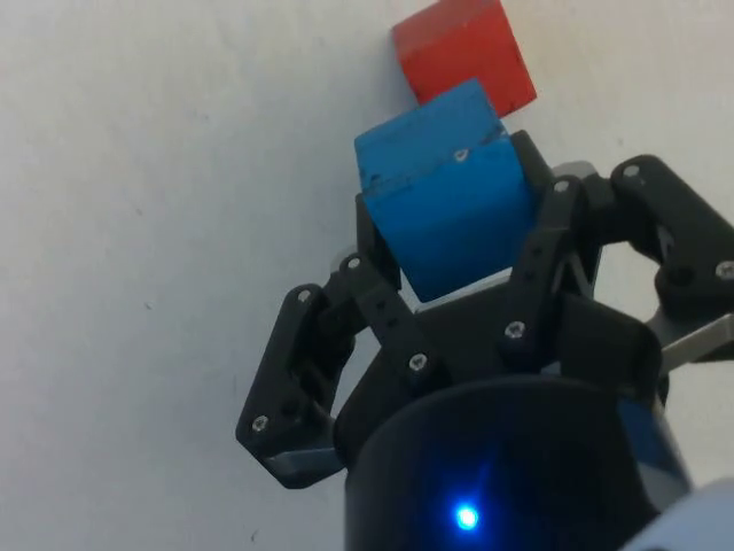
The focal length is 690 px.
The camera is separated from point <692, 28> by 0.361 metres.
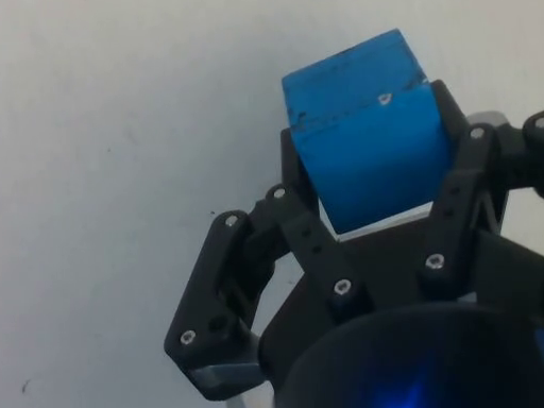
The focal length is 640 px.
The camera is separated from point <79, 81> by 0.385 metres.
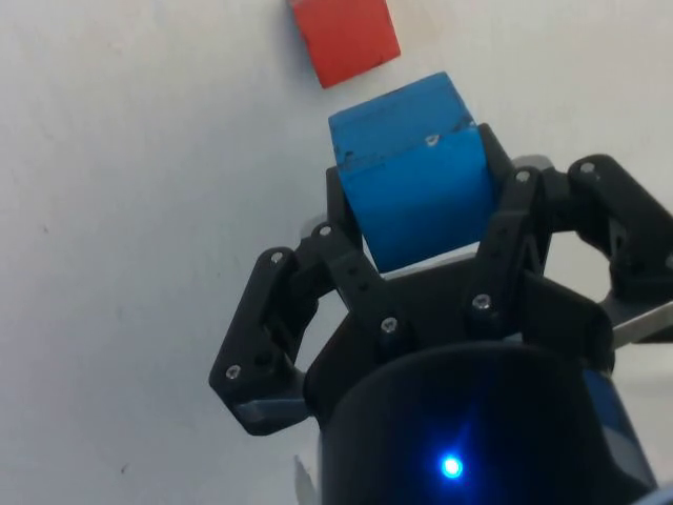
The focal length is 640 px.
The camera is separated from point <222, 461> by 0.595 metres.
